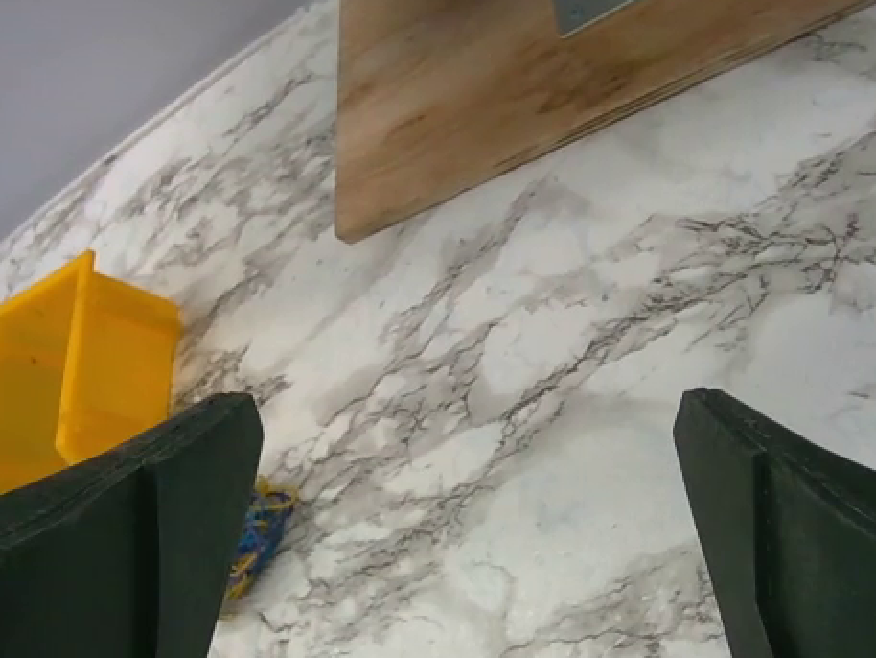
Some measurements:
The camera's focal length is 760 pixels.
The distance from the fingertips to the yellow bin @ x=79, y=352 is 41.5 cm.
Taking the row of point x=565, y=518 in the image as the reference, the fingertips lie above it.
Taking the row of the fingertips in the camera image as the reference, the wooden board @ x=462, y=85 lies above it.
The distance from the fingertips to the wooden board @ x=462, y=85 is 34.3 cm.
